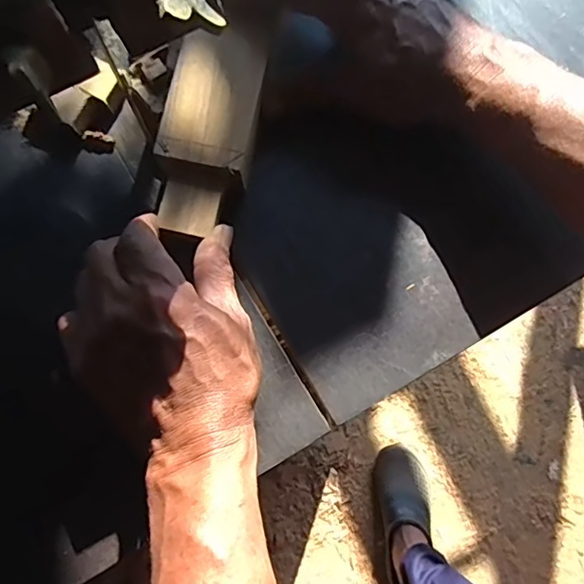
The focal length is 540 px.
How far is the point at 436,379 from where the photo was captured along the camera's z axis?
3.811 ft

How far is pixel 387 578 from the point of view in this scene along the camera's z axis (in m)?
1.048

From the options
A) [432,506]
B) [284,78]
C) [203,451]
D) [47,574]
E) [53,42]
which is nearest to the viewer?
[53,42]

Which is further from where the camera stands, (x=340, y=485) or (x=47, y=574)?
(x=340, y=485)

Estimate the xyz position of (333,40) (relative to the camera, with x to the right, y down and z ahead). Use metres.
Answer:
(0.024, -0.146, 0.322)

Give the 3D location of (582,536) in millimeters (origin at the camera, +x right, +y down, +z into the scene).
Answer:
(592, 499, 1078)

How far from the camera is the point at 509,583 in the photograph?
105.8cm

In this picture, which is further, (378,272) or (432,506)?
(432,506)

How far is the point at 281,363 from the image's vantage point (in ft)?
1.018

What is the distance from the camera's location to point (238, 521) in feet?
0.769

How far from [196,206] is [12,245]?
0.113 meters

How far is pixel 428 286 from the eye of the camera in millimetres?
320

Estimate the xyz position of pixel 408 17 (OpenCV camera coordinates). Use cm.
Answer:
(6.3, -14.7, 29.8)

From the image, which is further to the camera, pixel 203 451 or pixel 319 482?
pixel 319 482

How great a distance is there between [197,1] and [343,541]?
1083 millimetres

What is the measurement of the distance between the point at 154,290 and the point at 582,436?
115.2 centimetres

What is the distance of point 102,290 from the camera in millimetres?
263

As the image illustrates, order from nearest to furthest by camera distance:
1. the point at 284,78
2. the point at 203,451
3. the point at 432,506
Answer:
the point at 203,451
the point at 284,78
the point at 432,506

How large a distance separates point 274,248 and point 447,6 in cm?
16.8

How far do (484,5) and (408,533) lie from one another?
91.7 centimetres

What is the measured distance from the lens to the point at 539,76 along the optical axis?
0.289 metres

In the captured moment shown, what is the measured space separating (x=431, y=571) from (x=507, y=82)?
88.0 centimetres

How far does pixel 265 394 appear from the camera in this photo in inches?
12.02
